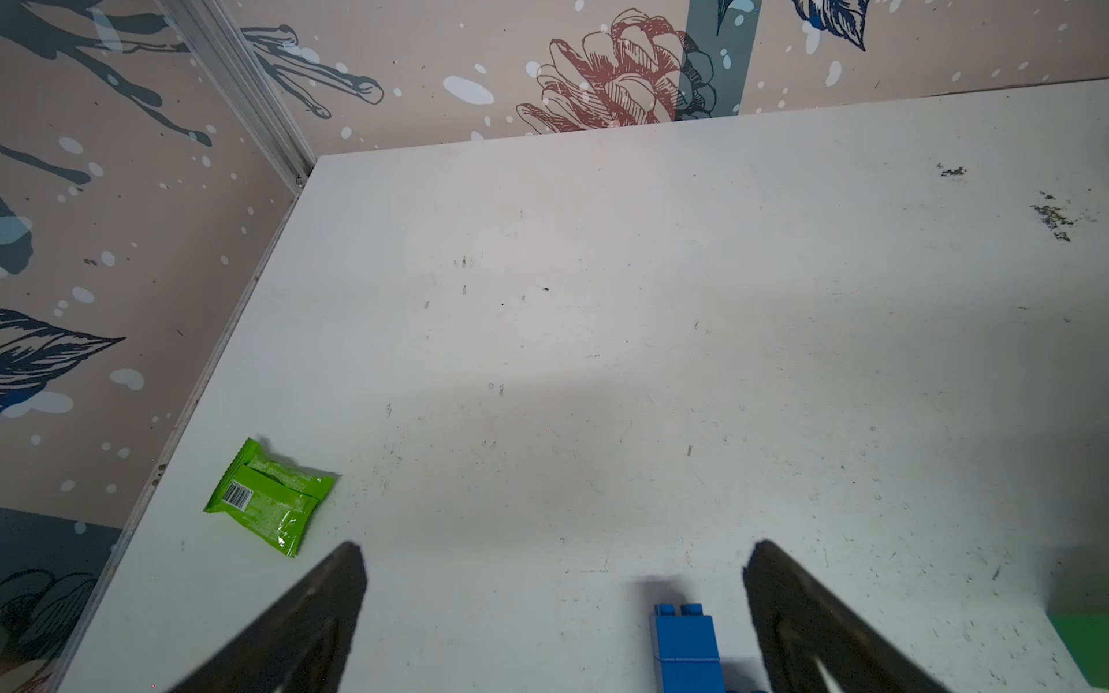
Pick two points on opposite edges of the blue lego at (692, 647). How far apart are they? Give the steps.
True size ≈ 3.4 cm
Edges: (653, 652), (716, 645)
Apparent size = √((716 - 653)² + (652 - 645)²) = 63 px
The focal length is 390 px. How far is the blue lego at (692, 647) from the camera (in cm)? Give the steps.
Distance from the camera = focal length · true size / apparent size = 390 · 3.4 / 63 = 21.0 cm
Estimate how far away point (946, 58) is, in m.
0.496
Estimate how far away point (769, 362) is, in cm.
32.8
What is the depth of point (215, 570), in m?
0.281
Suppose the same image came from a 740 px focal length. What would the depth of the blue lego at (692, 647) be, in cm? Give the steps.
Distance from the camera = focal length · true size / apparent size = 740 · 3.4 / 63 = 39.9 cm
